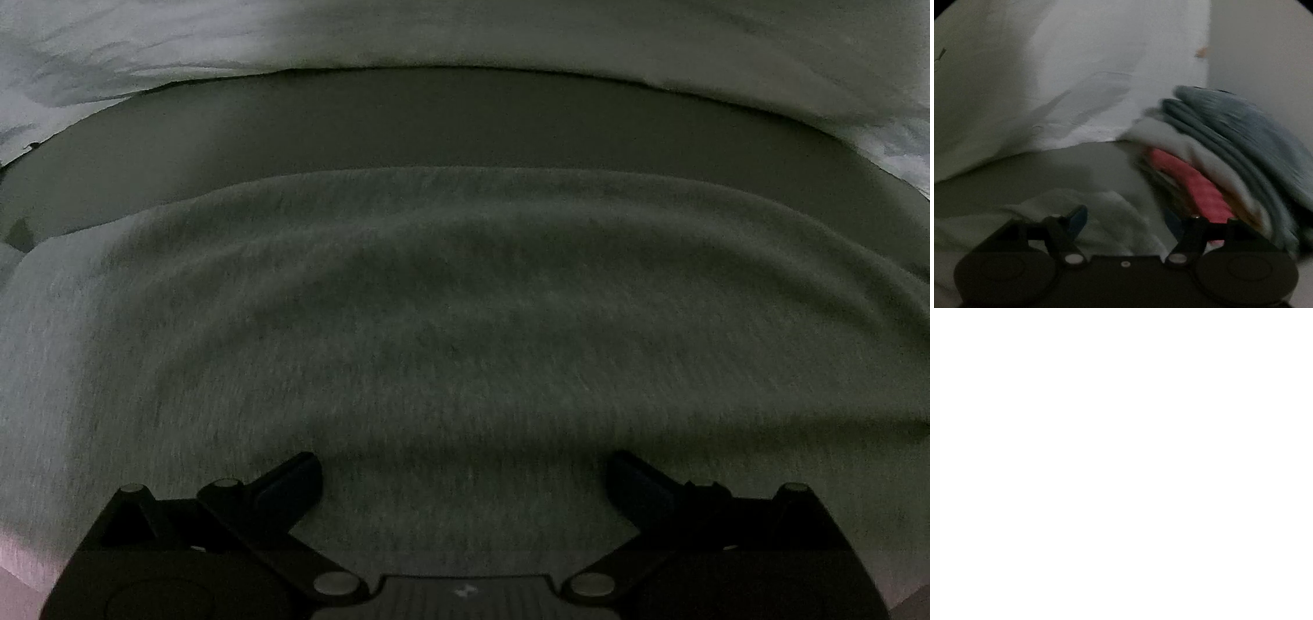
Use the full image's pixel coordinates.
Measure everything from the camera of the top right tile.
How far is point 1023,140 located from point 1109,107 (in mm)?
184

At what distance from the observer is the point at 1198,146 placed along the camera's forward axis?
21.3cm

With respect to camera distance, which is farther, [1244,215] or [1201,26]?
[1201,26]

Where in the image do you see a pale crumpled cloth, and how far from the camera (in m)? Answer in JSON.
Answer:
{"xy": [1114, 213], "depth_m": 0.217}

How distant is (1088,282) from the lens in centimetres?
4.3

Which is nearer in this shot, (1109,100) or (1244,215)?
(1244,215)

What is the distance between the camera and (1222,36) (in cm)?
33.9

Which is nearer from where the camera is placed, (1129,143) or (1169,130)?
(1169,130)

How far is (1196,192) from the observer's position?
0.627 feet

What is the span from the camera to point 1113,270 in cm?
5.0

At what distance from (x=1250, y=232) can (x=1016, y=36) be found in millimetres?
355

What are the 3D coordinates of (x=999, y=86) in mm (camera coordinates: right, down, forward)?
(-214, -127, 214)

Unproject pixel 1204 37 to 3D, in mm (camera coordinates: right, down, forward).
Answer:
(197, -323, 338)

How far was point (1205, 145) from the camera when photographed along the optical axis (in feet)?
0.694

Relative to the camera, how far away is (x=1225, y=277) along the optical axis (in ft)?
0.134

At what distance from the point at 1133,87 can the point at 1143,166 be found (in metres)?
0.162

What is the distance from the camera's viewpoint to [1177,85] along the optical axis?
376 mm

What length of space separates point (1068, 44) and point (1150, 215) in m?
0.303
